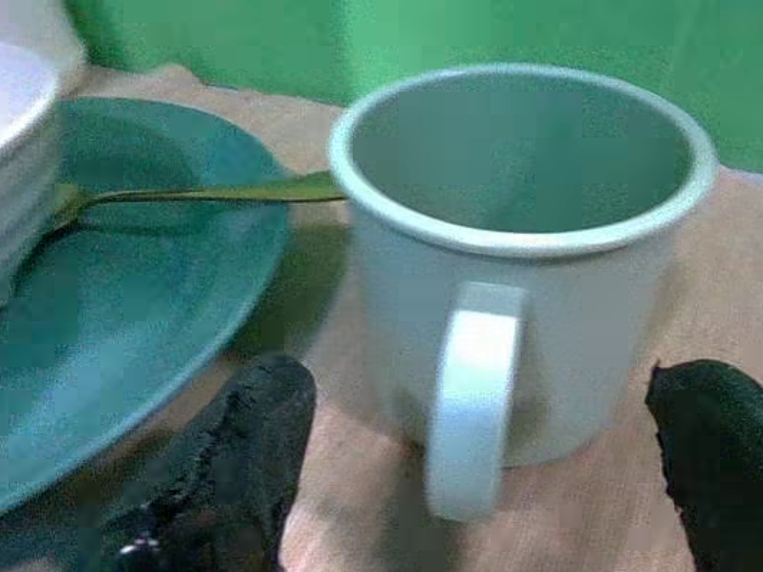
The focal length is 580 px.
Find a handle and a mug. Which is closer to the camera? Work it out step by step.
Handle: at (478, 359), depth ~ 9.7 cm
Mug: at (519, 194), depth ~ 17.0 cm
Depths: 9.7 < 17.0
Closer to the camera: handle
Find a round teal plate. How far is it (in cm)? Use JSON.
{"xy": [121, 308], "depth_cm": 19.1}
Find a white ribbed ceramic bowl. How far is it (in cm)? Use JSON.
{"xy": [22, 161], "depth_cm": 15.7}
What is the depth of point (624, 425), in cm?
15.7
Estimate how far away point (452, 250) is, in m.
0.11
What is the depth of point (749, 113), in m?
0.24
